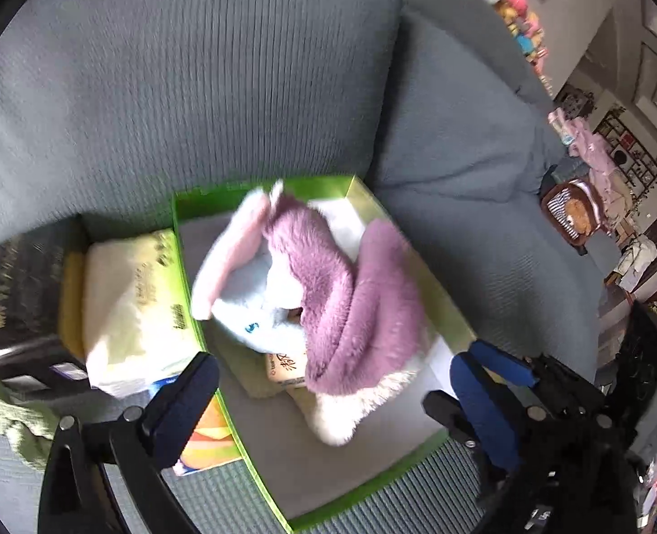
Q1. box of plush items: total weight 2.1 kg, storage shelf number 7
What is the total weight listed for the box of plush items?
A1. 2.1 kg

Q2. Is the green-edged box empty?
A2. No, there are soft plush items inside it.

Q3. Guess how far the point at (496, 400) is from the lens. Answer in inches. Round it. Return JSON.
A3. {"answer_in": 3}

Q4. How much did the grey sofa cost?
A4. The photo doesn't show what the sofa cost, so I can't tell.

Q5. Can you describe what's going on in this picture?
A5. A green-edged box holding purple, pink, pale blue and white plush items sits on a grey ribbed sofa beside some packages, with black gripper parts reaching in from the bottom and a cluttered room behind.

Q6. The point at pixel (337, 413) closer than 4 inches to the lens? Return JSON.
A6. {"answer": false}

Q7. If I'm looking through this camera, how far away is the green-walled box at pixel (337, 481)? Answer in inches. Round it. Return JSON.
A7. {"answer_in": 7}

